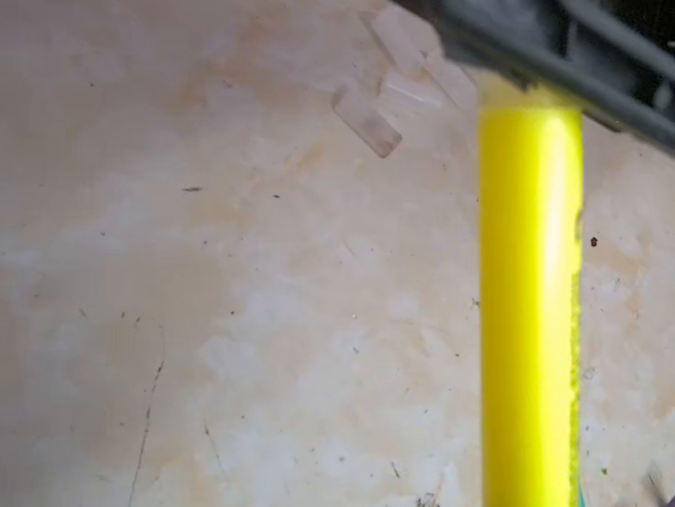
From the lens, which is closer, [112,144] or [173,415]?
[173,415]

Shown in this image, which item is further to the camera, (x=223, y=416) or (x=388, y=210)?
(x=388, y=210)

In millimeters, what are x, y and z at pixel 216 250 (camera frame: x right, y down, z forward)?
(-46, -2, 276)

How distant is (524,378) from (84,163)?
23.9 cm

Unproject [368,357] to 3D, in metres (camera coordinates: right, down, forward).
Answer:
(0.017, 0.044, 0.276)

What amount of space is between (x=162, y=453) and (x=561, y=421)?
192 millimetres

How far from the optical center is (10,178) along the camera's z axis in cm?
26.4

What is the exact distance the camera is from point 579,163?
71 mm

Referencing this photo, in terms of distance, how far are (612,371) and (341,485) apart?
171 mm

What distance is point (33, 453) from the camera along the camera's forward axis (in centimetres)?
23.1

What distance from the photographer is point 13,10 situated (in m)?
0.292

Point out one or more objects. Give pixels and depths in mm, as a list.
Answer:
- yellow pen (527, 301): 72 mm

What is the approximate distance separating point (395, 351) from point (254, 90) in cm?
14.1

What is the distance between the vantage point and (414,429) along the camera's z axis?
0.269 meters

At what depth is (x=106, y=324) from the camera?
25.3 centimetres

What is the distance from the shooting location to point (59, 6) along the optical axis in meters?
0.300

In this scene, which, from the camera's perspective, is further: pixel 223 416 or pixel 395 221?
pixel 395 221

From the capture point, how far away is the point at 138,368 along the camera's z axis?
0.249 m
